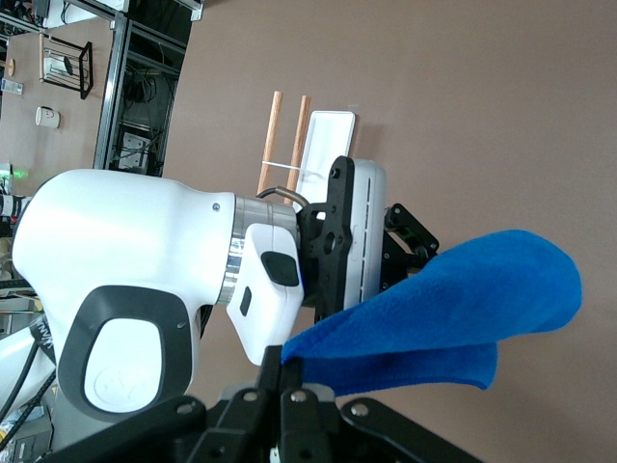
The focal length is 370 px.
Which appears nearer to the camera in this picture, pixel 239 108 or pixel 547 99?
pixel 547 99

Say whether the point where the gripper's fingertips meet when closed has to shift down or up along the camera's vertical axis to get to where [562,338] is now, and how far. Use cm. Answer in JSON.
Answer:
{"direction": "down", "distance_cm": 7.1}

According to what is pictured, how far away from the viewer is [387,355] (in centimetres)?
18.0

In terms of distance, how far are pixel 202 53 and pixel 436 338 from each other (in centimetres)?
108.8

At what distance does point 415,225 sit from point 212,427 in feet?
0.73

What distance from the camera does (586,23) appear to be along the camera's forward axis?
459mm

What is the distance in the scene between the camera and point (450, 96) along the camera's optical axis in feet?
1.86

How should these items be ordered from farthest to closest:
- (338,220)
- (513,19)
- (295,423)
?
(513,19), (338,220), (295,423)

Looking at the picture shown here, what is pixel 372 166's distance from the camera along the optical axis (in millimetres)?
237

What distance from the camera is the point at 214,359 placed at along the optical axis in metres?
0.94

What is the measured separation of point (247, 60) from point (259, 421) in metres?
0.94

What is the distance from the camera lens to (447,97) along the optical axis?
571 millimetres

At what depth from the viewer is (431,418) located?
1.850 ft

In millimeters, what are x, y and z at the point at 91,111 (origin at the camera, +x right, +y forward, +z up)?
(-990, 1665, 547)

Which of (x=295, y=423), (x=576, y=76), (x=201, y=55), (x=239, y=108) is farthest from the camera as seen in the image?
(x=201, y=55)

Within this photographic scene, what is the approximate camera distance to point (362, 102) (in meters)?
0.68

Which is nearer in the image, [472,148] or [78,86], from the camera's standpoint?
[472,148]

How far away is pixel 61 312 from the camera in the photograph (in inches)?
9.73

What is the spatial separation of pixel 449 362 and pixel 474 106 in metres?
0.46

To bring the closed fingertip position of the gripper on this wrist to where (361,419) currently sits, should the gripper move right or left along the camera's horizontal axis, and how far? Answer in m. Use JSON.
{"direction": "right", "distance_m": 0.025}

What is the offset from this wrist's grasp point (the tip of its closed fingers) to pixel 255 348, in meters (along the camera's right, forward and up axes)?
(-0.023, 0.067, -0.012)

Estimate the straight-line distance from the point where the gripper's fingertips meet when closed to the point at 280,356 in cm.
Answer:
1.9

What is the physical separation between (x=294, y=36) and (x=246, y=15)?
0.20 m

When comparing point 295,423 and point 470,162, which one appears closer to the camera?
point 295,423

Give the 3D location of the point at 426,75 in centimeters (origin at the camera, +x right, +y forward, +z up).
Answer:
(18.5, 59.5, 25.2)

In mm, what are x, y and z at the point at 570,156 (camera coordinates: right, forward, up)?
(325, 463, 96)

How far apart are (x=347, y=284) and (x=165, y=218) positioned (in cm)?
13.3
